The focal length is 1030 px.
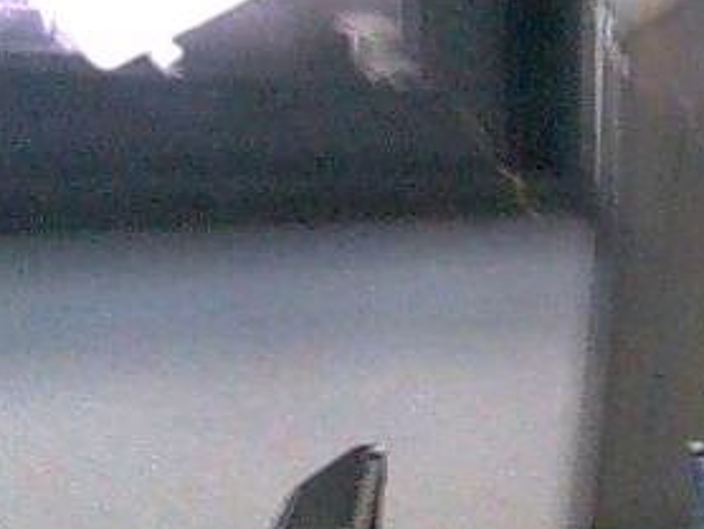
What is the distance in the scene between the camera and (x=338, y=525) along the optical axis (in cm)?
8.8

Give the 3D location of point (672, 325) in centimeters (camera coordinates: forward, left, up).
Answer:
(43.4, -13.9, -2.6)

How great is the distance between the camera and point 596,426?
18.61 inches

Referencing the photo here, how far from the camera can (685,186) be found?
433mm

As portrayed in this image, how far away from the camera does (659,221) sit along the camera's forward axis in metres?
0.445

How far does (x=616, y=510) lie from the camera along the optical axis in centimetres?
45.5

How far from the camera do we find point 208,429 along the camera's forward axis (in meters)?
0.615

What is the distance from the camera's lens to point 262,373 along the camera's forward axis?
0.631 meters

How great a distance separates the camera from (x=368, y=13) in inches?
28.66

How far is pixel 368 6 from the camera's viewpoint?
28.67 inches
